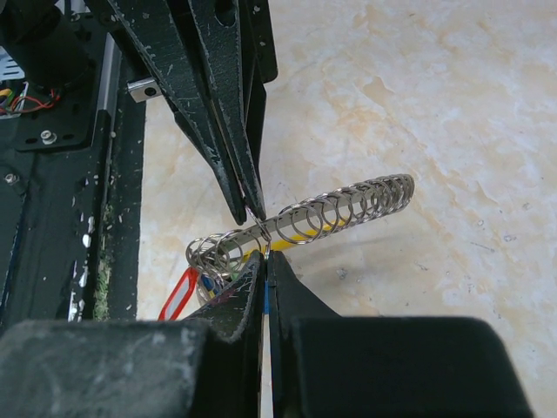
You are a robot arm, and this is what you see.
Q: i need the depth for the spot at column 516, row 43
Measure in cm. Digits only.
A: 38.3
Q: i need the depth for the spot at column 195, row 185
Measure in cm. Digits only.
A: 31.2
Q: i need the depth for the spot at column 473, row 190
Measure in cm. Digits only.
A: 30.3
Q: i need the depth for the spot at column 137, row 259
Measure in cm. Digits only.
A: 29.9
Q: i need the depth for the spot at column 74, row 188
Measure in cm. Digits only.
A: 31.1
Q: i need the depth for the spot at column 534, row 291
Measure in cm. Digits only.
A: 26.4
